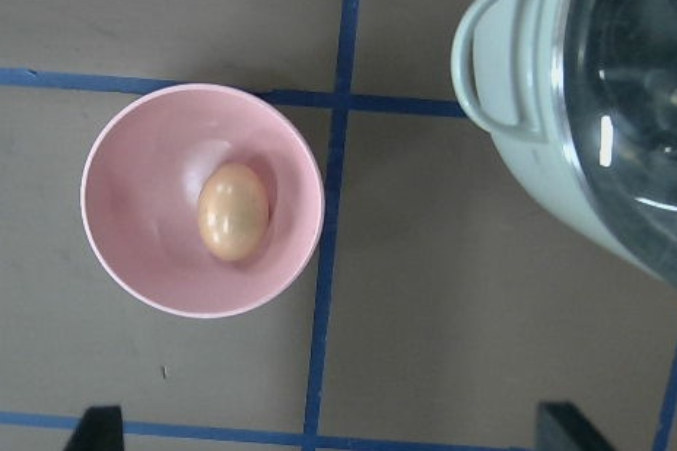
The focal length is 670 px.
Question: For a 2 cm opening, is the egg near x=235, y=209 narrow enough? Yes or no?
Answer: No.

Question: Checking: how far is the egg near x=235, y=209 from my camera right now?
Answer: The egg near x=235, y=209 is at a depth of 39.7 cm.

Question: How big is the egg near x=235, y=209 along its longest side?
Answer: End to end, the egg near x=235, y=209 spans about 6.0 cm.

